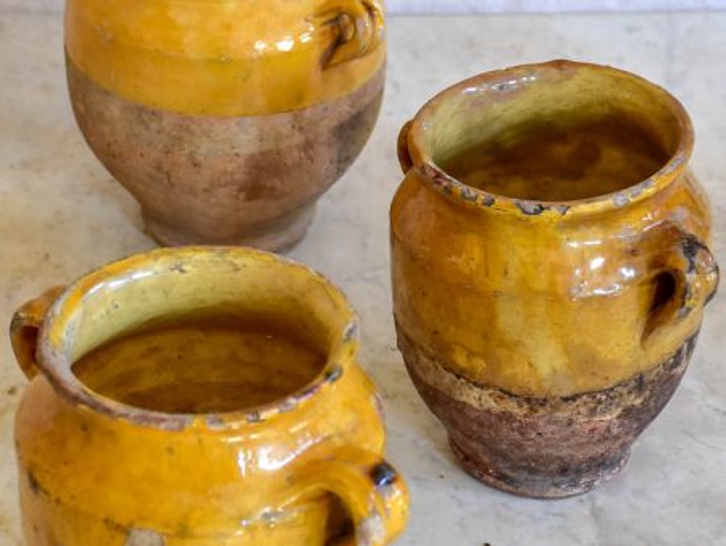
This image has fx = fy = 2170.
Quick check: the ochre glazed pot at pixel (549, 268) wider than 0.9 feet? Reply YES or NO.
NO.
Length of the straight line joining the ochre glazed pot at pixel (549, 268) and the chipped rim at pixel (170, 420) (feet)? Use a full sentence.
The distance of the ochre glazed pot at pixel (549, 268) from the chipped rim at pixel (170, 420) is about 1.0 feet.
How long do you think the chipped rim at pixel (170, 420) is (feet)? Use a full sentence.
A ruler laid along the chipped rim at pixel (170, 420) would read about 0.6 feet.
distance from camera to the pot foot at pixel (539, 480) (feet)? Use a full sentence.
The distance between the lens and the pot foot at pixel (539, 480) is 4.8 feet.
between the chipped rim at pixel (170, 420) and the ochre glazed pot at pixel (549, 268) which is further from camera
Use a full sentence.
From the camera's viewpoint, the farther of the chipped rim at pixel (170, 420) and the ochre glazed pot at pixel (549, 268) is the ochre glazed pot.
